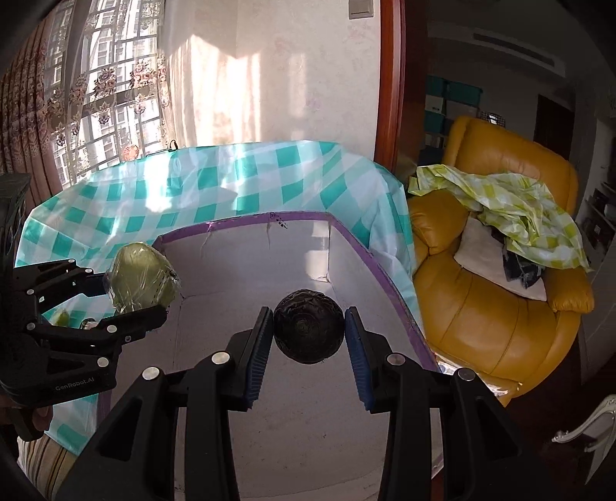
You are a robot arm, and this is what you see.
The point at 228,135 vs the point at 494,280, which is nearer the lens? The point at 494,280
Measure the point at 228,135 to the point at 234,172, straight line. 25.8 inches
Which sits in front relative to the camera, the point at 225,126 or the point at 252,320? The point at 252,320
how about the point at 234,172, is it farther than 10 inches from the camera Yes
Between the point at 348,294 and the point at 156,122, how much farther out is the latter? 33.0 inches
